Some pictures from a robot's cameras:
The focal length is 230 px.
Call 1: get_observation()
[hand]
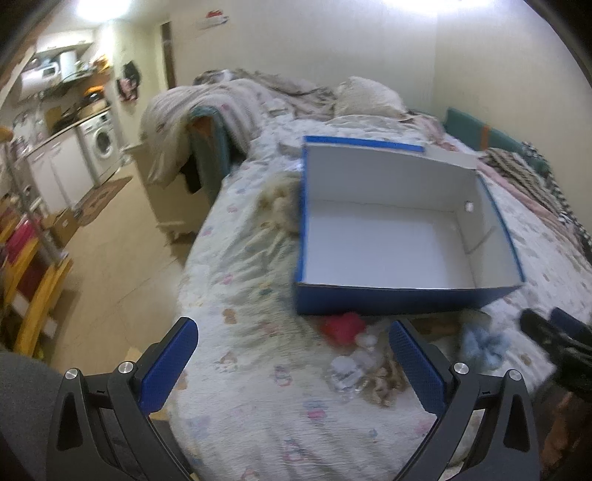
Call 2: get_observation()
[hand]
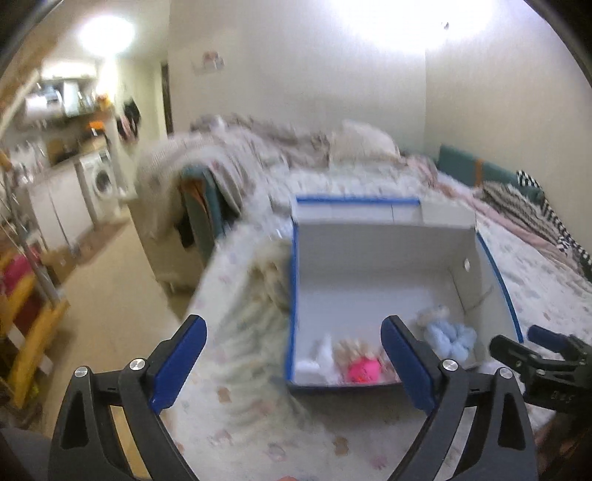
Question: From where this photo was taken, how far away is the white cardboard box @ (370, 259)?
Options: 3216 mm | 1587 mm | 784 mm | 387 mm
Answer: 387 mm

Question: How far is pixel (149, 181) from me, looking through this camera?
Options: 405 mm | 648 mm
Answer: 648 mm

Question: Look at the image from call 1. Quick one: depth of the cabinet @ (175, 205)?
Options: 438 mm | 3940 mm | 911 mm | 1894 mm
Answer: 911 mm

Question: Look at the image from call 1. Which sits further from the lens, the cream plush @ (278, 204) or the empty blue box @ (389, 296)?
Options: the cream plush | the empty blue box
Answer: the cream plush

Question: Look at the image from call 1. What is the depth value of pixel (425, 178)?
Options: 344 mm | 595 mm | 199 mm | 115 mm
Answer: 344 mm

